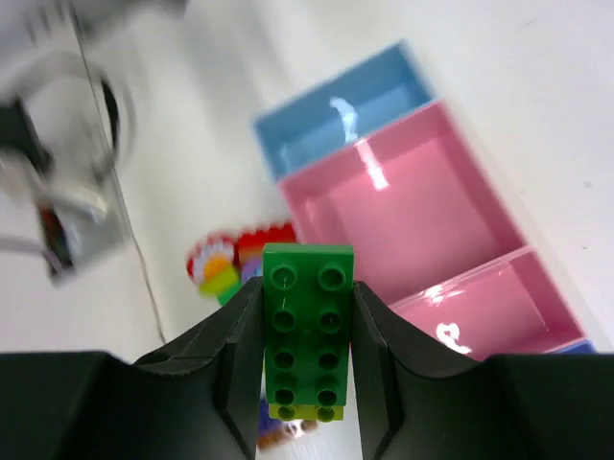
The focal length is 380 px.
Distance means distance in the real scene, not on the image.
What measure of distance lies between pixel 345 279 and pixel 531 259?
23.6 cm

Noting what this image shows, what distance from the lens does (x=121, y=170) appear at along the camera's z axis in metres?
0.495

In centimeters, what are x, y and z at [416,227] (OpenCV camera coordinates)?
(10.4, -0.7, 38.3)

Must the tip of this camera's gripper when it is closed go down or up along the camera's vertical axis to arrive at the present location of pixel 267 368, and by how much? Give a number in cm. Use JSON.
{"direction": "down", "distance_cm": 2.7}

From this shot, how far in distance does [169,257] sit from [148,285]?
41mm

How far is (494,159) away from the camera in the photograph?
0.379 meters

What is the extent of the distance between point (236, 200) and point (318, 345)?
1.090 feet

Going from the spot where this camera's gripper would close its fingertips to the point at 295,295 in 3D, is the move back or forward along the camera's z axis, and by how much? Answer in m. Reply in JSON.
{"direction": "back", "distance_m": 0.019}

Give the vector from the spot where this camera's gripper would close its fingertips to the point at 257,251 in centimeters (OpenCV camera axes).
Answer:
(-5.5, -0.4, 24.0)

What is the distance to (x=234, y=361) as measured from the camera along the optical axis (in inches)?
3.20

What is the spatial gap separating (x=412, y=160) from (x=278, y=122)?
0.146 metres

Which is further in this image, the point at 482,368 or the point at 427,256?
the point at 427,256

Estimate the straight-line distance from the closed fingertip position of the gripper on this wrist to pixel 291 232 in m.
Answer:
0.246

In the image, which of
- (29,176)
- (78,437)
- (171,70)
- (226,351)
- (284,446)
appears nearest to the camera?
(78,437)

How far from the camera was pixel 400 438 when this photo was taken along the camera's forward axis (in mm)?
68

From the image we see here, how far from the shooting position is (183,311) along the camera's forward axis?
428 mm

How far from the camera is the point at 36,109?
553 millimetres

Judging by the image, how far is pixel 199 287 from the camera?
0.397 m

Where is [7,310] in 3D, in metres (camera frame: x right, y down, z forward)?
(-0.399, 0.098, 0.485)

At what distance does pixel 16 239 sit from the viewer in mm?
508

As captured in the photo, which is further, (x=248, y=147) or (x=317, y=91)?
(x=248, y=147)

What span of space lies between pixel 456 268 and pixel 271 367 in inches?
10.85

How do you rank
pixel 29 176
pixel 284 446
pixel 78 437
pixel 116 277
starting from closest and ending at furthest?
pixel 78 437 → pixel 284 446 → pixel 29 176 → pixel 116 277

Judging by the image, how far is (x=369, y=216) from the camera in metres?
0.397

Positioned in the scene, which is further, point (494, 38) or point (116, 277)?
point (116, 277)

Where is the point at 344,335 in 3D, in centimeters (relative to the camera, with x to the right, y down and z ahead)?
(1.1, 3.6, 13.3)

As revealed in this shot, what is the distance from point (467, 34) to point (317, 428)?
44.9cm
